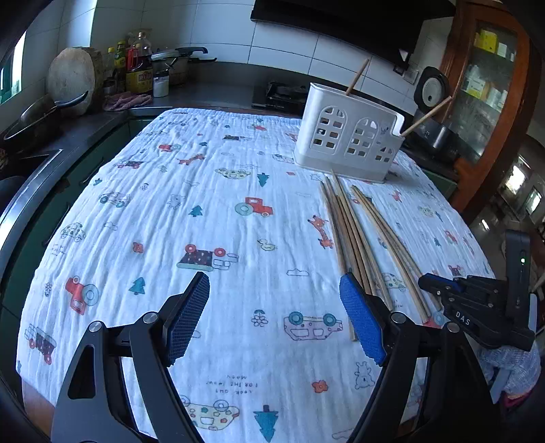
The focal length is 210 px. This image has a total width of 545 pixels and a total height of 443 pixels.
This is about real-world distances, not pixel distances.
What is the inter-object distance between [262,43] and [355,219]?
1.062m

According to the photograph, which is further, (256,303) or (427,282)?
(427,282)

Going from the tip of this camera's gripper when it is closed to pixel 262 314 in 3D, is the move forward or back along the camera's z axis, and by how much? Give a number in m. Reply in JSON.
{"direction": "forward", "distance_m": 0.035}

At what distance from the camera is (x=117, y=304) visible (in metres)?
0.133

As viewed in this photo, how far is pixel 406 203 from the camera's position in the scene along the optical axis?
348mm

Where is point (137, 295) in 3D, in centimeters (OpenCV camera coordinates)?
(-11.9, 6.5, 14.6)

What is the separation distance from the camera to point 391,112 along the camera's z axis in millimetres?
329

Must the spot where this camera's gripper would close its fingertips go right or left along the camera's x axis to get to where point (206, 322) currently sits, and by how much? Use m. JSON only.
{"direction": "left", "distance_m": 0.055}

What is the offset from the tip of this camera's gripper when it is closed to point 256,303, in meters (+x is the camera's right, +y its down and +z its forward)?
(-0.016, 0.037, 0.041)

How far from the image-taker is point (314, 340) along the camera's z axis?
0.155m

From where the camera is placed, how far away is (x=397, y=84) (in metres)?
0.933

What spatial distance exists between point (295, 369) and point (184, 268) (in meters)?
0.132

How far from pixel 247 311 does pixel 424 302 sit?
0.207m

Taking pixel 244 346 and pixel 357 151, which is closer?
pixel 244 346

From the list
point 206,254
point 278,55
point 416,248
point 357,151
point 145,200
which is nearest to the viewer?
point 206,254

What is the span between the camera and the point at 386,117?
28.3 centimetres

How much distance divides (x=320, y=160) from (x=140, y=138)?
361 millimetres

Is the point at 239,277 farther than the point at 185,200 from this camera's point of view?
No

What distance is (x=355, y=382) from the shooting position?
0.424 ft

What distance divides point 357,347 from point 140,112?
80.9cm

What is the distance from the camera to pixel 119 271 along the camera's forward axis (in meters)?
0.155

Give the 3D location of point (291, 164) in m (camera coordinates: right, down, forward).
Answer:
(0.030, -0.099, 0.361)

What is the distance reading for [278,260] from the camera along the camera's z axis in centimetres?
20.9

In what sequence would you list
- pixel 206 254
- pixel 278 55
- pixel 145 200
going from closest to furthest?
pixel 206 254 < pixel 145 200 < pixel 278 55

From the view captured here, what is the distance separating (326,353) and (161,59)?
3.550ft

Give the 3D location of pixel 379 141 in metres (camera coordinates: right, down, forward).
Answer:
(0.182, -0.137, 0.315)

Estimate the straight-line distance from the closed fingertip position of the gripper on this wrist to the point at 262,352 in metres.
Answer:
0.070
